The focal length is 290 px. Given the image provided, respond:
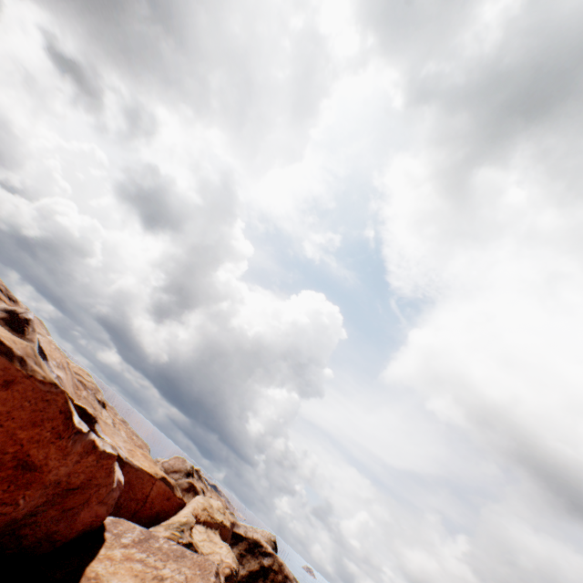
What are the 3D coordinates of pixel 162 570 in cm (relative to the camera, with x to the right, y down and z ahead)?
(-839, 1817, 1897)

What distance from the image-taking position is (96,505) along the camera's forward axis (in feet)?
63.6

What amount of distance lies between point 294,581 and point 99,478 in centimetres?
3643

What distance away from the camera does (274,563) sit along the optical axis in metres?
40.0

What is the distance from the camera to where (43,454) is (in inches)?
503

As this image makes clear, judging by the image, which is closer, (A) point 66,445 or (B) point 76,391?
(A) point 66,445

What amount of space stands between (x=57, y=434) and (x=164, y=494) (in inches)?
1048

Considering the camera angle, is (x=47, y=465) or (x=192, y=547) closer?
(x=47, y=465)

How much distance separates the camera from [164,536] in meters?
27.5

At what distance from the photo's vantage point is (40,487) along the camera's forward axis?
1381 centimetres

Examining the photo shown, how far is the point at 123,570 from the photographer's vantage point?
18.1 metres

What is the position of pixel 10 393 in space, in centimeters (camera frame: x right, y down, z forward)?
(-993, 362, 1030)

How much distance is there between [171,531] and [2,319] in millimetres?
24416

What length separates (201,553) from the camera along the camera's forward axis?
29.5 m

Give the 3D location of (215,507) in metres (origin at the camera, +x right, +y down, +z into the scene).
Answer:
(-10.11, 28.76, 38.75)

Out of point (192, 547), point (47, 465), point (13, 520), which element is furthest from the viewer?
point (192, 547)

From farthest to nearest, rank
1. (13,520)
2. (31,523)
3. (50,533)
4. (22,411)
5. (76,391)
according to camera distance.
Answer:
(76,391) > (50,533) > (31,523) > (13,520) > (22,411)

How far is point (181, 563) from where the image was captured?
20.0 metres

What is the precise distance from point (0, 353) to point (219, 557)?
33326mm

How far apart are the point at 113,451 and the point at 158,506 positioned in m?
20.0

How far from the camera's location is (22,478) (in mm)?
12633

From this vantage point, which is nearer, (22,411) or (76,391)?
(22,411)

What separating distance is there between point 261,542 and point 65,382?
35.0 meters
